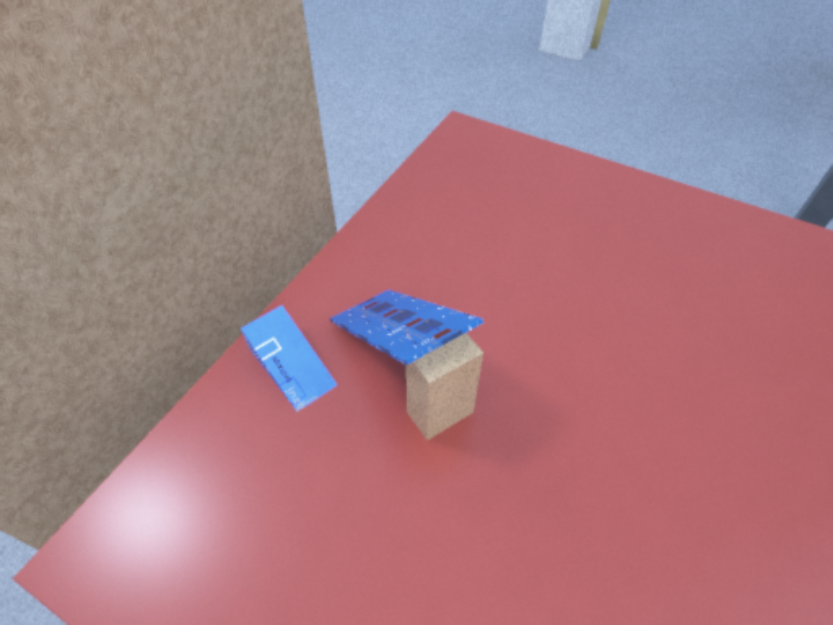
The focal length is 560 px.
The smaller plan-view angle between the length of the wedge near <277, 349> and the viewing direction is 39 deg.
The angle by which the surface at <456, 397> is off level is 90 deg.
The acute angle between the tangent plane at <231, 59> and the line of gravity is 0 deg.
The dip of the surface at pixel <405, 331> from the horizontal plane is 37 deg.
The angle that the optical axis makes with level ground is 52 deg.
